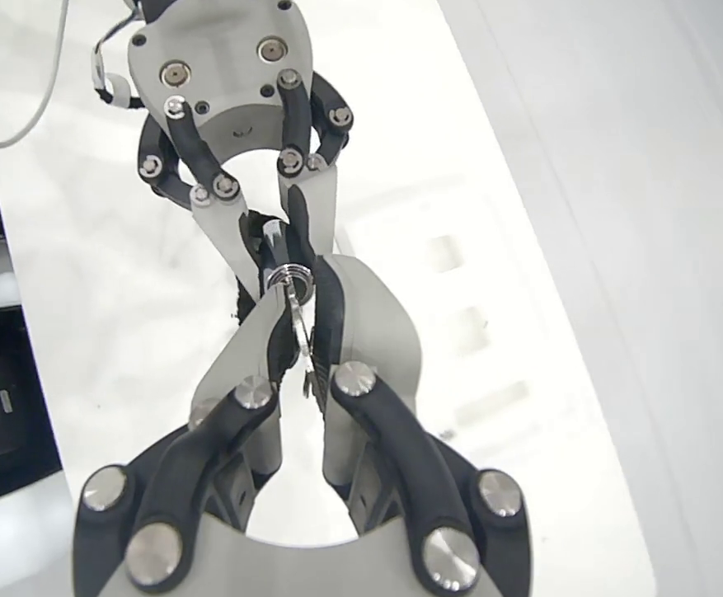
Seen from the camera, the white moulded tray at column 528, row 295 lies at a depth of 50 centimetres.
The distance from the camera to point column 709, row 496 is 129 centimetres.
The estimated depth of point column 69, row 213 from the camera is 39 centimetres.
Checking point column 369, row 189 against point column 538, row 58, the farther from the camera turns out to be point column 538, row 58.
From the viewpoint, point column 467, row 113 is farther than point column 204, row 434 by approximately 45 centimetres.
